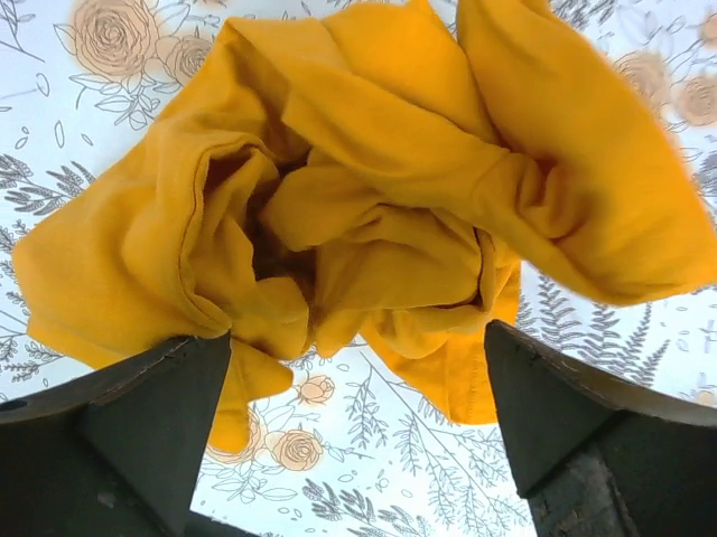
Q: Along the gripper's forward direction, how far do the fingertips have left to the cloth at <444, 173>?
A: 3.1 centimeters
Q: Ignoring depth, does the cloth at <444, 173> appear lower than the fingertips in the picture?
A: no
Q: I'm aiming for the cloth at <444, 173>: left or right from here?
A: right
